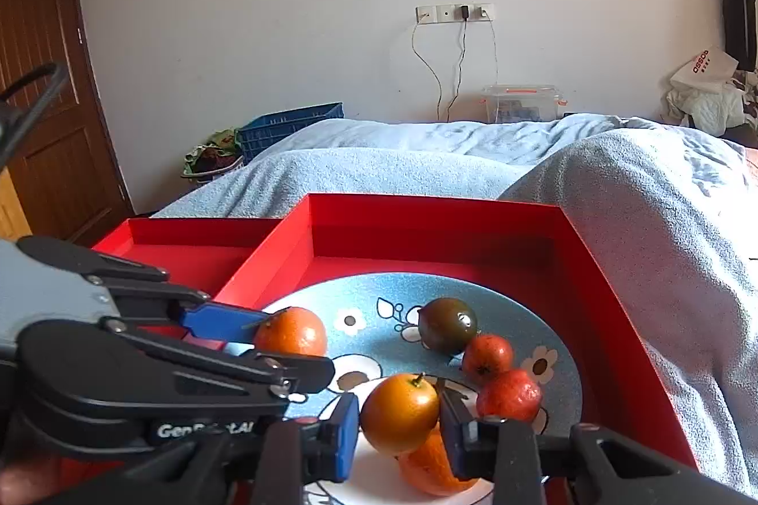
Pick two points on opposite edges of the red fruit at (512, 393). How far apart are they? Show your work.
Real size: about 3.3 cm
Edge pixels: (480, 390), (542, 397)
Apparent size = sqrt((542 - 480)^2 + (397 - 390)^2) = 62 px
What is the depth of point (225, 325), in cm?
20.2
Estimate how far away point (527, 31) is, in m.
1.63
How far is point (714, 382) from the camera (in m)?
0.27
